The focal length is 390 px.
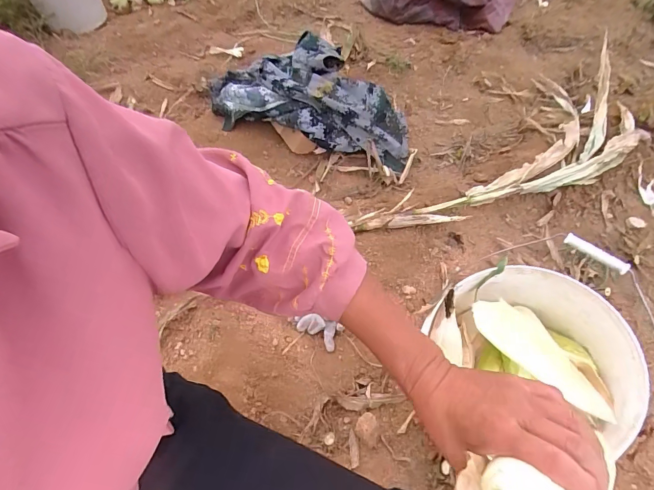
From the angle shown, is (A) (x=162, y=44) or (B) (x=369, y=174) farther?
(A) (x=162, y=44)

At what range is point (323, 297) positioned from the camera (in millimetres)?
348

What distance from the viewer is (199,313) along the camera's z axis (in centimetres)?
95.4

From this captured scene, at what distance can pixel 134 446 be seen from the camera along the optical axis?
0.912ft

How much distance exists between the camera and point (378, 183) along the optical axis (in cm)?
129.2

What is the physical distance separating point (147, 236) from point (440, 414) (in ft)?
0.826

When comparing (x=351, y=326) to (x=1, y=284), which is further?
(x=351, y=326)

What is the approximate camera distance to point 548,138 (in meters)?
1.385

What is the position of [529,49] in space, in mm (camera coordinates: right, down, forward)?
(977, -944, 1871)

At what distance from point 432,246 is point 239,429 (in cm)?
84.3

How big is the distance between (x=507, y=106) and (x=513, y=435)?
5.395 ft

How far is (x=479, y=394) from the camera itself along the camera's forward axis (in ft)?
0.986

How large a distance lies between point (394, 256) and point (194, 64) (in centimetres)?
125.8

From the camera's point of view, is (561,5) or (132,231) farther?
(561,5)

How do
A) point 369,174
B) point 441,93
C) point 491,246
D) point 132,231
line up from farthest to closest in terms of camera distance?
point 441,93 → point 369,174 → point 491,246 → point 132,231

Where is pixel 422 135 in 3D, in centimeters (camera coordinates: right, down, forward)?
(36.1, -41.4, 146.8)

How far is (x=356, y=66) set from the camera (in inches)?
67.77

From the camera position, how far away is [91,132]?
19.7 cm

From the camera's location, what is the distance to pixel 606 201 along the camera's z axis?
126.7 cm

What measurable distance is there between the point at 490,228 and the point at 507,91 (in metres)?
0.807

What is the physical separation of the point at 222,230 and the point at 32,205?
12.9cm

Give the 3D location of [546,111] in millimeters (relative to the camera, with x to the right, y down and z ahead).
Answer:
(823, -499, 1457)

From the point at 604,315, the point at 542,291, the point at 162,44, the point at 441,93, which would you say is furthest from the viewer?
the point at 162,44
